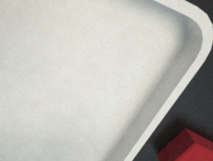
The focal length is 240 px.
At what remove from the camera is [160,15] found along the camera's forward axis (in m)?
0.136

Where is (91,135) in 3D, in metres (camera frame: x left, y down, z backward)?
(0.011, 0.040, -0.177)

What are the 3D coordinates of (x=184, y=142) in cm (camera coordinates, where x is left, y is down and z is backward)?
(-5.9, 4.7, -18.9)

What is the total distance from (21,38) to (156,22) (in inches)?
3.05

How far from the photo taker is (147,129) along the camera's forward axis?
160 mm

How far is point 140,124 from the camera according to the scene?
167 millimetres

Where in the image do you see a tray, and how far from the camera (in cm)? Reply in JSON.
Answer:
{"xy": [50, 70], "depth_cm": 14.1}

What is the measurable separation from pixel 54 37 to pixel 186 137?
0.416 feet

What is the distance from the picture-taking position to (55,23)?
0.126 meters

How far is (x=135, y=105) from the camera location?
0.169 metres

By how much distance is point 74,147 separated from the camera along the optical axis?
0.180m

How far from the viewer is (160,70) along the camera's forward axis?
6.16 inches

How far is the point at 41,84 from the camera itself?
0.145m

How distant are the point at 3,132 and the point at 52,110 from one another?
0.123 ft
